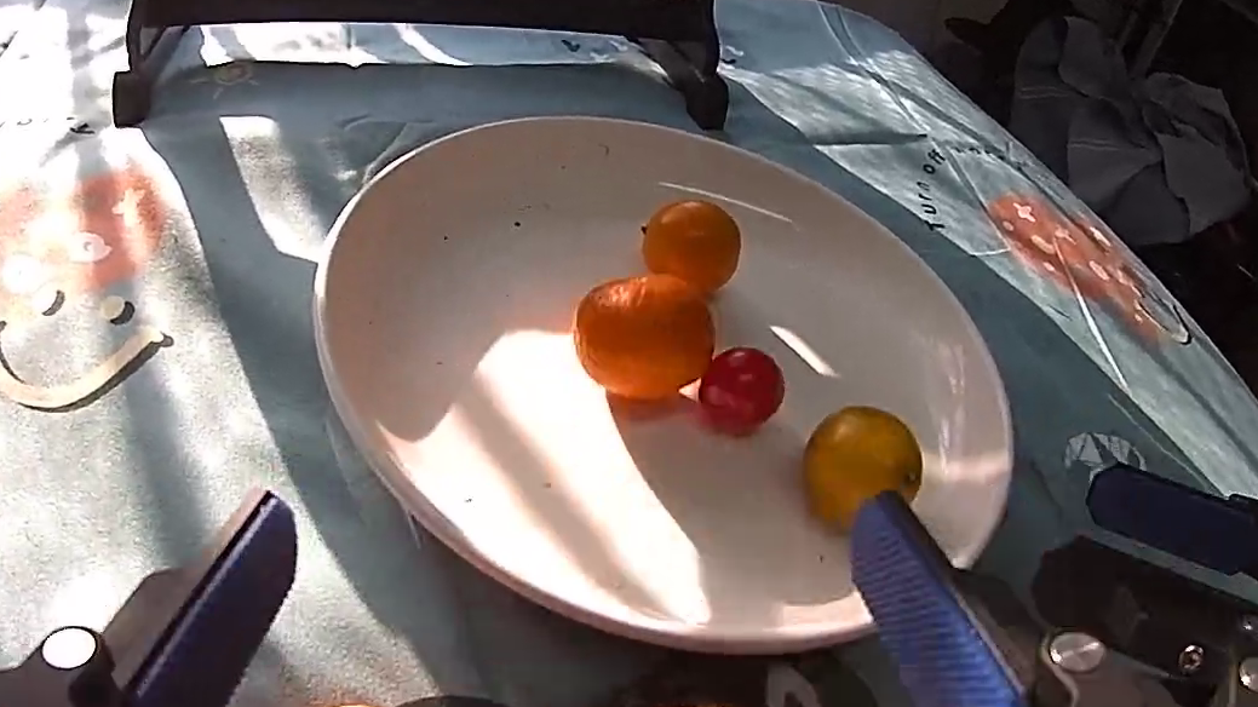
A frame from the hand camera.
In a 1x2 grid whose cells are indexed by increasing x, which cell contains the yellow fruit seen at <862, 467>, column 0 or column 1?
column 1
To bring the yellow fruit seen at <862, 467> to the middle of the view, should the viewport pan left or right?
right
